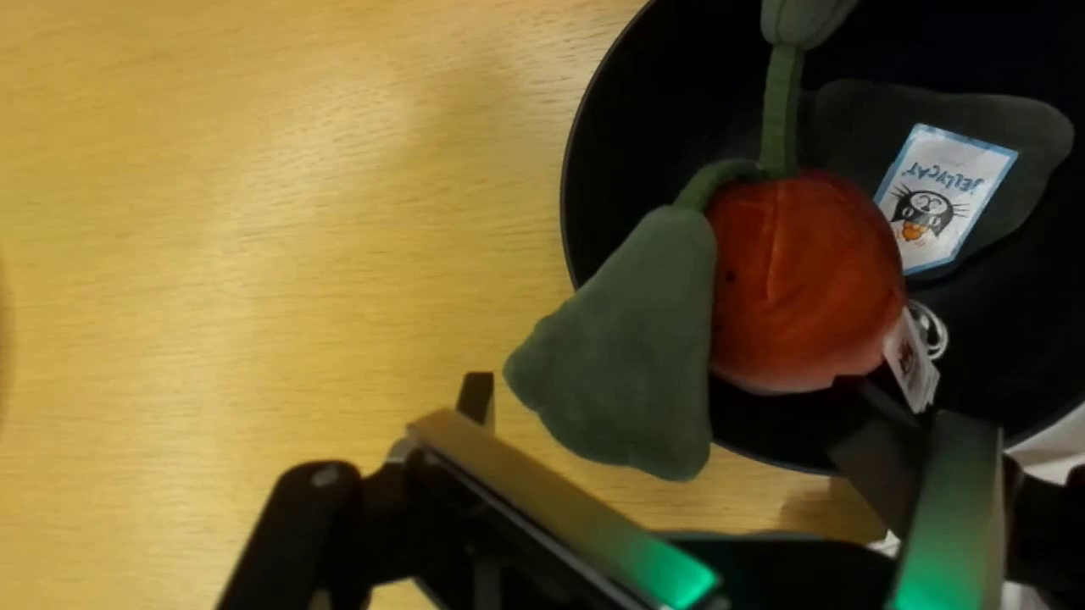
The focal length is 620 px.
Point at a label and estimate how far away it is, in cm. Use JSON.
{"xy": [947, 172], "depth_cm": 20.9}
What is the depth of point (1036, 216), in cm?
20.9
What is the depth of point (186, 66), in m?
0.334
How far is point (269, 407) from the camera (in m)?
0.312
